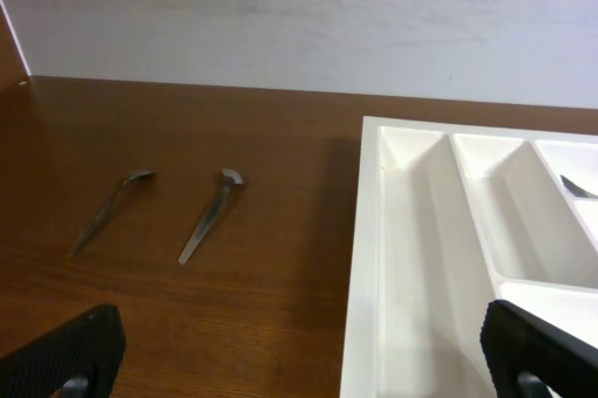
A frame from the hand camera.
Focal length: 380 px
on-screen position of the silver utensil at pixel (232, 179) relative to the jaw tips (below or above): above
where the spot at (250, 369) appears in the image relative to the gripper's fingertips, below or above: below
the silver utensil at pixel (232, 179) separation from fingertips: 13 inches
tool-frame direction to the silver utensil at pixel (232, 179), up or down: down
